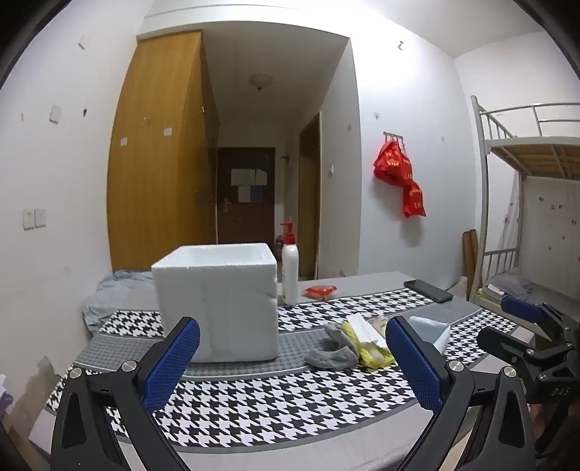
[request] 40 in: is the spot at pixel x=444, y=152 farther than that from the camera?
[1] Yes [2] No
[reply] [1]
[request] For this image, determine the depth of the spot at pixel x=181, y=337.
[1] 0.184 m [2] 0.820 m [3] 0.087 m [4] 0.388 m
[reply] [3]
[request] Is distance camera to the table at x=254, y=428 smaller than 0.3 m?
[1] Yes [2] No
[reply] [1]
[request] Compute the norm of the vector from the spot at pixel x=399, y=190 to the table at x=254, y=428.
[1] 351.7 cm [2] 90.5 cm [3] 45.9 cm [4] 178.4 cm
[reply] [4]
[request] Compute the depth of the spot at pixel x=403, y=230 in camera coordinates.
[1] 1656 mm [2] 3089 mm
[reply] [1]
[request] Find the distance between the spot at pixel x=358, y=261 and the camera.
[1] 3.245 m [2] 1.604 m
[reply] [2]
